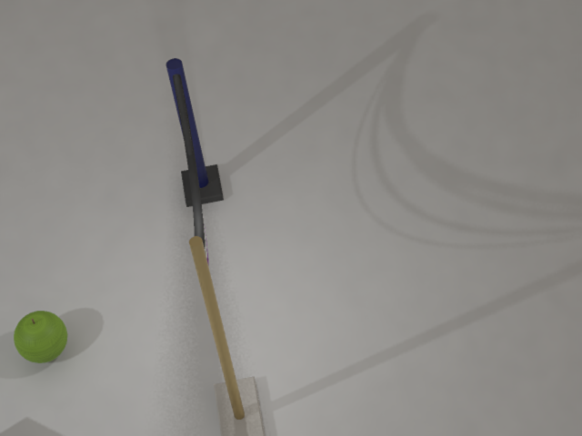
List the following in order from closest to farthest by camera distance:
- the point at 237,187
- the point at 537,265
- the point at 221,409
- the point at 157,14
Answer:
1. the point at 221,409
2. the point at 537,265
3. the point at 237,187
4. the point at 157,14

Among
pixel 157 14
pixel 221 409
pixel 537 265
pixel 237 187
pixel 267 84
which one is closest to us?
pixel 221 409

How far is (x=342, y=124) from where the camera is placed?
1.808m

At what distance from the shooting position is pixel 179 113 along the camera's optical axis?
1.537 m

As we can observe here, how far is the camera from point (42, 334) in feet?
4.976

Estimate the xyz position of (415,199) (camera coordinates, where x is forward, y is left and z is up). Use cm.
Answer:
(169.3, -19.1, 2.9)

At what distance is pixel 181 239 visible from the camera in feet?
5.526

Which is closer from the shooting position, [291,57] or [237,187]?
[237,187]

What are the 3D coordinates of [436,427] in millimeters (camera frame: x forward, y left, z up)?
(1444, -190, -275)

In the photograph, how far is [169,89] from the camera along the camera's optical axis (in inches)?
74.72

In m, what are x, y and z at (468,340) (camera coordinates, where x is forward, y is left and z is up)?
(1.524, -0.246, -0.169)

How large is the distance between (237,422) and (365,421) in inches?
6.64

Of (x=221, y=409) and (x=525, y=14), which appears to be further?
(x=525, y=14)

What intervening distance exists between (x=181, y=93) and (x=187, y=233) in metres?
0.250

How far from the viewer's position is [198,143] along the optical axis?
1.658m

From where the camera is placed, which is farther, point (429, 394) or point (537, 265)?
point (537, 265)

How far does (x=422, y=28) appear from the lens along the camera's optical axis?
1939mm

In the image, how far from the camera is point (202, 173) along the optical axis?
170.4cm

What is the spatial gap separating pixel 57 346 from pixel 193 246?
44.5cm

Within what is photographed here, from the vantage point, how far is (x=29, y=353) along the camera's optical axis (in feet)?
4.990

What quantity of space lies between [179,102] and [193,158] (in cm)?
9.7

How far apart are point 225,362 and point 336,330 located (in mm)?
250

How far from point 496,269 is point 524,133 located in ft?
0.908
